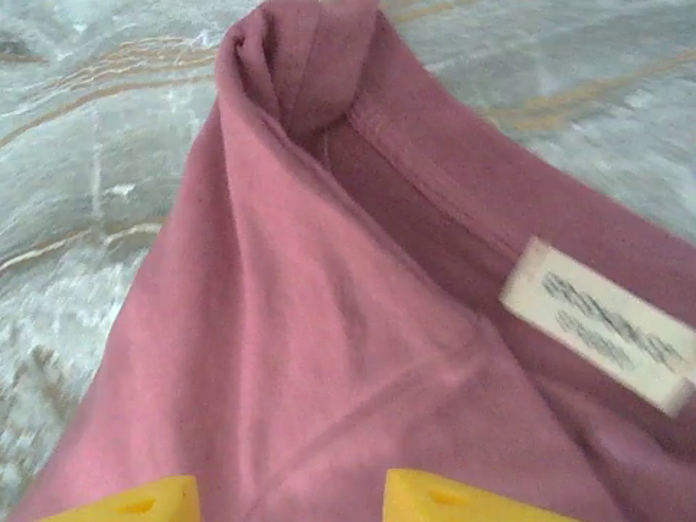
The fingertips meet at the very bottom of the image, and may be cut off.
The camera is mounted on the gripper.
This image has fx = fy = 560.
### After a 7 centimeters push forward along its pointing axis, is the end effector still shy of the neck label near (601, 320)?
No.

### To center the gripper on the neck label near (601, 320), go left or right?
right

